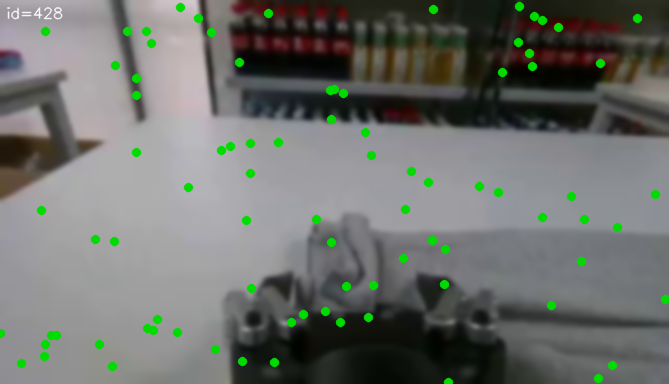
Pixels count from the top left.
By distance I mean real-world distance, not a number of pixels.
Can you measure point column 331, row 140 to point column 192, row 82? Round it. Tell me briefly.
Estimated: 166cm.
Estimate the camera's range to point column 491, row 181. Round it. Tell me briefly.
Roughly 41cm.
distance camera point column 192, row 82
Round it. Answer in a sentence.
The depth is 187cm.
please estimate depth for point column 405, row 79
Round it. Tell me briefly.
Estimated at 128cm.
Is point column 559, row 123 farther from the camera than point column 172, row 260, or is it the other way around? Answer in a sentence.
Point column 559, row 123, it's more distant.
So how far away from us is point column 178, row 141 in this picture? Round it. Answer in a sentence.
I'd say 47cm.
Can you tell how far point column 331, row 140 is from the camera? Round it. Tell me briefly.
Approximately 51cm.
